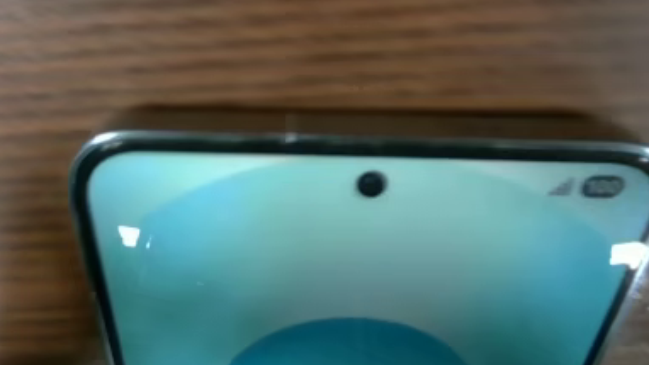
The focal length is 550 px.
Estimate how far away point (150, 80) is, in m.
0.067
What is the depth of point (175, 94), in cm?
6.7
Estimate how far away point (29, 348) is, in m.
0.092
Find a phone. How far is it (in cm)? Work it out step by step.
Location: (362, 286)
Opposite edges: (101, 316), (617, 316)
Apparent span = 617 - 101 = 516 px
Real span: about 7.1 cm
Distance from the camera = focal length * real span / apparent span = 550 * 7.1 / 516 = 7.6 cm
